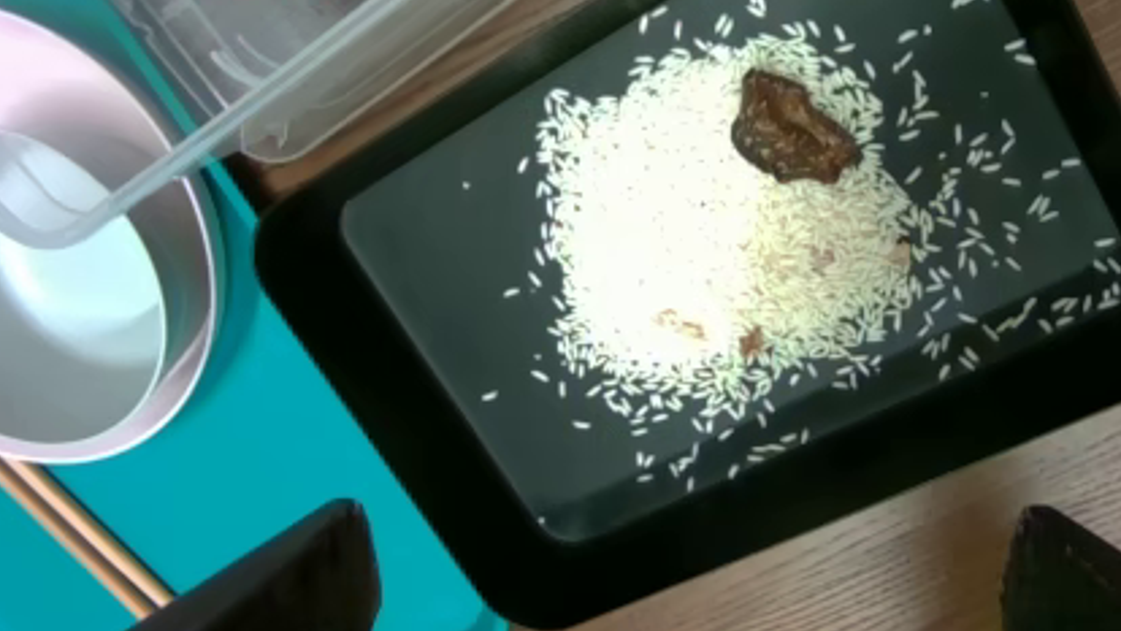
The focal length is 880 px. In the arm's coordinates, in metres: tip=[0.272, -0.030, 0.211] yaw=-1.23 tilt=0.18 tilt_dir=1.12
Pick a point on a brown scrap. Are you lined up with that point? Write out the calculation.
Brown scrap: pixel (792, 142)
Where the gripper would land: (769, 162)
Offset right in the picture ~ 0.007 m
Offset up in the picture ~ 0.008 m
Picture right, in the arm's axes = (cos(yaw), sin(yaw)) = (cos(-1.23), sin(-1.23)) = (0.334, -0.942)
Picture up, in the arm's axes = (-sin(yaw), cos(yaw)) = (0.942, 0.334)
Move = offset right * picture right + offset up * picture up = 0.007 * (0.334, -0.942) + 0.008 * (0.942, 0.334) = (0.010, -0.004) m
Goal = tip + move = (0.272, -0.030) + (0.010, -0.004) = (0.282, -0.034) m
Distance to move = sqrt(0.010**2 + (-0.004)**2) = 0.011 m
Lined up (within 0.02 m)? 0.011 < 0.02, so yes
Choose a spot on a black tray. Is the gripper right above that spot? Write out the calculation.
Black tray: pixel (396, 247)
Where the gripper would land: (769, 162)
Offset right in the picture ~ -0.142 m
Offset up in the picture ~ -0.043 m
Picture right, in the arm's axes = (cos(yaw), sin(yaw)) = (cos(-1.23), sin(-1.23)) = (0.334, -0.942)
Picture up, in the arm's axes = (-sin(yaw), cos(yaw)) = (0.942, 0.334)
Move = offset right * picture right + offset up * picture up = -0.142 * (0.334, -0.942) + (-0.043) * (0.942, 0.334) = (-0.088, 0.119) m
Goal = tip + move = (0.272, -0.030) + (-0.088, 0.119) = (0.184, 0.089) m
Distance to move = sqrt((-0.088)**2 + 0.119**2) = 0.148 m
Lined up (within 0.02 m)? 0.148 >= 0.02, so no
